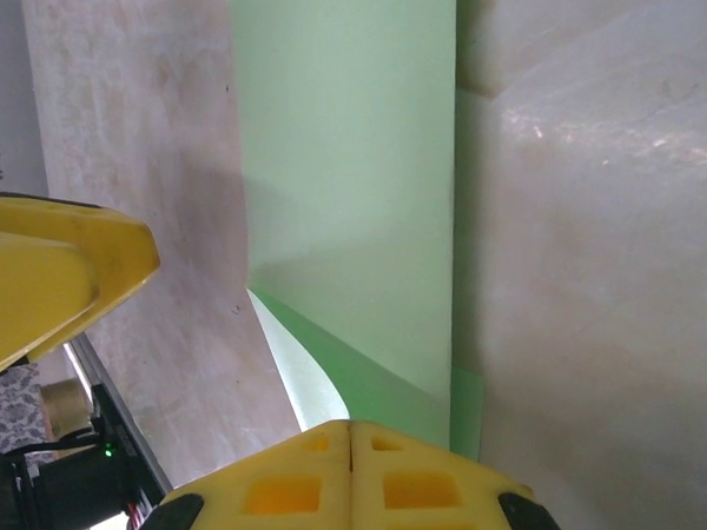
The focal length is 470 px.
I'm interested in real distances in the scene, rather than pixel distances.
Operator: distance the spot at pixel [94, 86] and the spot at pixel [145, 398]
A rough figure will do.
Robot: about 22 centimeters
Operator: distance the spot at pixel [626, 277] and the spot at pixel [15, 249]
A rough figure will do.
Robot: about 12 centimeters
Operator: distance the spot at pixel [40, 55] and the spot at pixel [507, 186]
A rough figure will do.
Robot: about 48 centimeters
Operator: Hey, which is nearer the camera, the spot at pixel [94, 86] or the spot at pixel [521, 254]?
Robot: the spot at pixel [521, 254]
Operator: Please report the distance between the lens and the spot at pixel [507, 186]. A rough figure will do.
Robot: about 9 centimeters
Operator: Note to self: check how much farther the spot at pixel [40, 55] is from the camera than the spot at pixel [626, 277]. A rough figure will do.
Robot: about 34 centimeters
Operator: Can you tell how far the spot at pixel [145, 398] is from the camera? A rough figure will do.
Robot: about 33 centimeters
